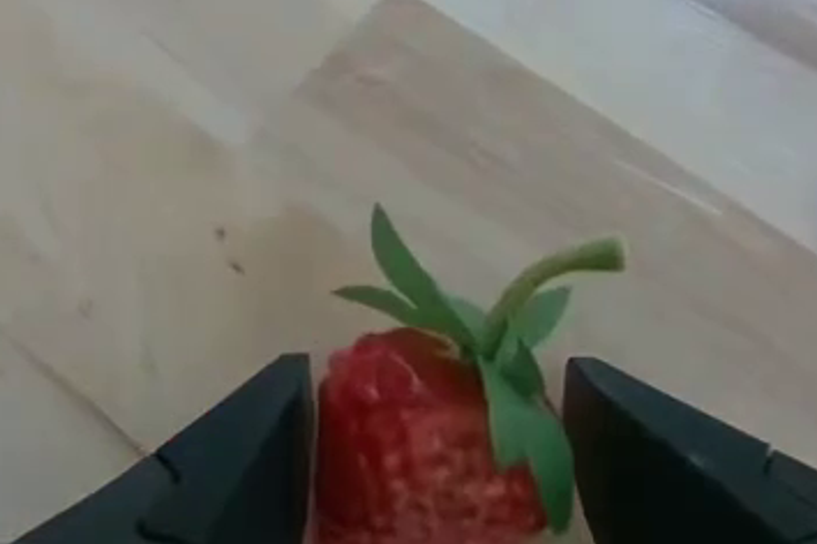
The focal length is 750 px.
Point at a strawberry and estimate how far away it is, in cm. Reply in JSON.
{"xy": [444, 482], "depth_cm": 9.7}
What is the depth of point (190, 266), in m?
0.122
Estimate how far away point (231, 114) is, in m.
0.128
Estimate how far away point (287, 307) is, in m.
0.120
